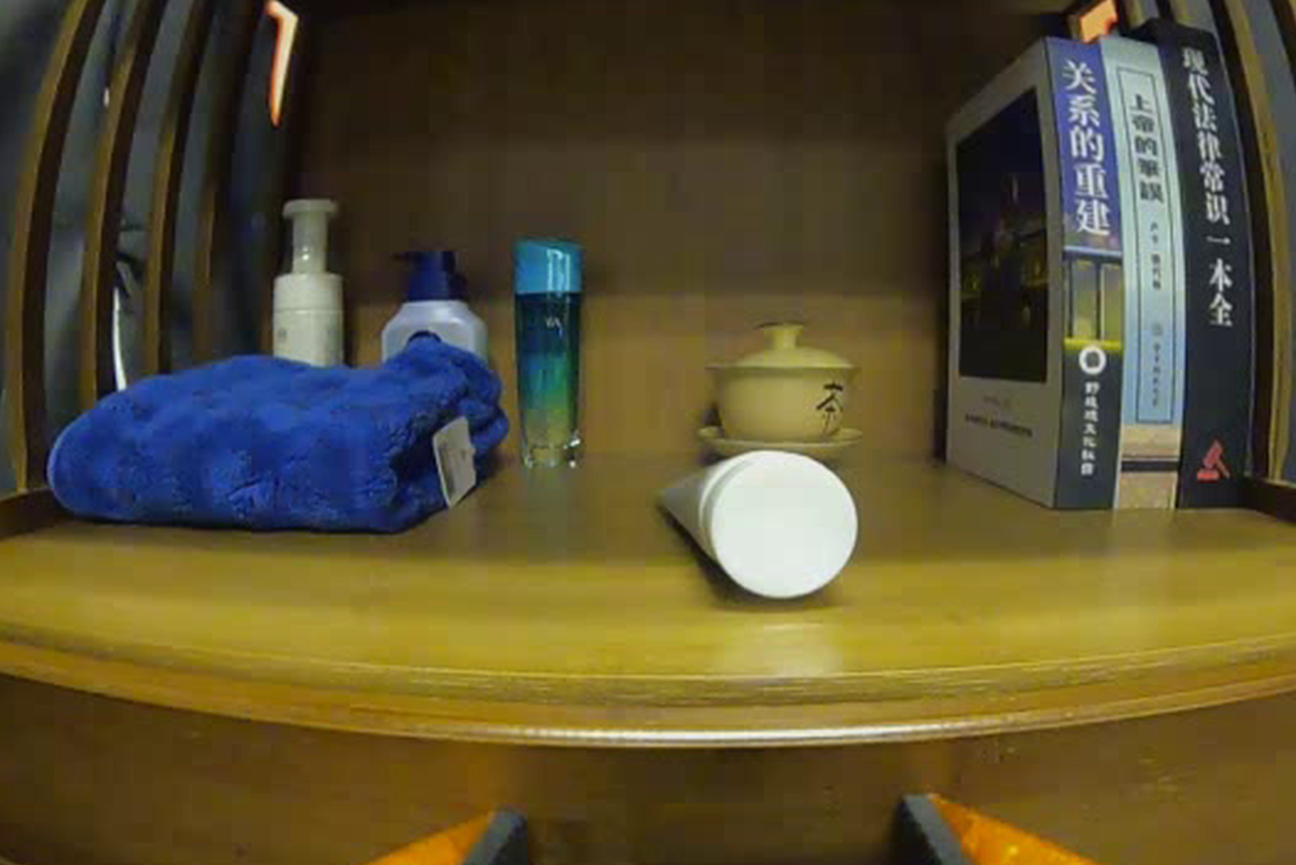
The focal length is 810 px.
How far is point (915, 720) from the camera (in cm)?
14.9
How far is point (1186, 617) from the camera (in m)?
0.180
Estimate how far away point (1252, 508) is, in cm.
32.5
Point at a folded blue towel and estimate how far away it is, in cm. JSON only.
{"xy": [272, 439], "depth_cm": 28.8}
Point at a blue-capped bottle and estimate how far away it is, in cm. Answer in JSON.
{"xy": [434, 304], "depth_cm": 46.8}
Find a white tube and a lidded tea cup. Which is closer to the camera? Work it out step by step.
White tube: at (765, 521), depth: about 20.0 cm
Lidded tea cup: at (784, 388), depth: about 44.7 cm
Depths: 20.0 < 44.7
Closer: white tube
